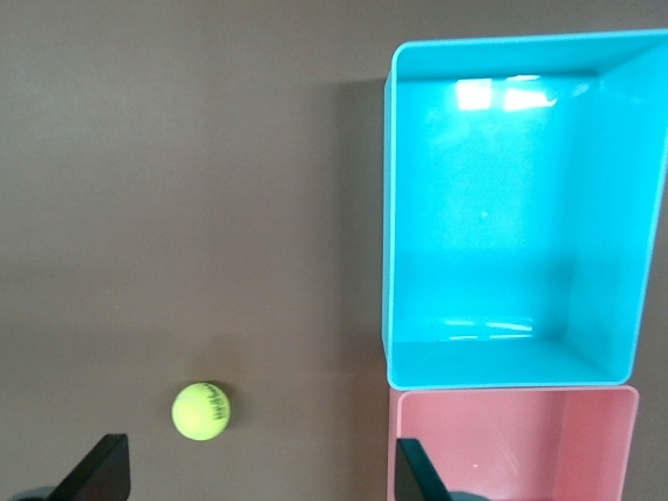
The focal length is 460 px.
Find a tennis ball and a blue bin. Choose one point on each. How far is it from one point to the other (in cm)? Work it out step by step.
Tennis ball: pixel (200, 412), depth ≈ 52.2 cm
Blue bin: pixel (525, 141), depth ≈ 48.3 cm
Offset in the image plane ≈ 46.7 cm
Depth offset = 52.2 - 48.3 = 3.9 cm
Distance = sqrt(offset in the image plane^2 + depth offset^2) = sqrt(46.7^2 + 3.9^2) = 46.9 cm
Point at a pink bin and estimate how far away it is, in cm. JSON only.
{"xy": [544, 451], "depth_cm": 57.3}
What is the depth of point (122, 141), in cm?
49.8
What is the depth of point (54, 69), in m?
0.482
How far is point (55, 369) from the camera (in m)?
0.568
